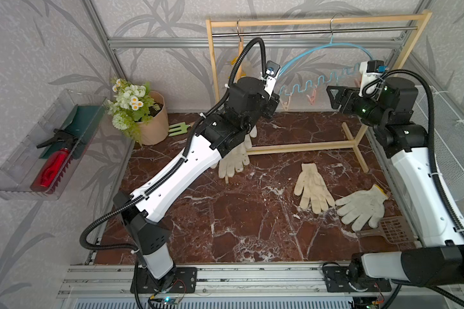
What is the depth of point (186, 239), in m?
0.835
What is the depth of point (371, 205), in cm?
90.6
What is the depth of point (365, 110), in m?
0.593
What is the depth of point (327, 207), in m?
0.905
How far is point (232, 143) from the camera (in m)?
0.495
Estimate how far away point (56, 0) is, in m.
0.724
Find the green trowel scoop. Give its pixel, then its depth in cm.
(78, 125), 73.9 cm
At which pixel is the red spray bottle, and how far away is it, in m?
(53, 167), 0.608 m
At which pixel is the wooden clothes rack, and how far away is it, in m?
(426, 14), 0.638 m
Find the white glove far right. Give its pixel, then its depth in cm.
(358, 207), 90.6 cm
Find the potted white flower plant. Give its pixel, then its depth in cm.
(141, 111), 88.8 cm
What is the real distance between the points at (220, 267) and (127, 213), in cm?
44.4
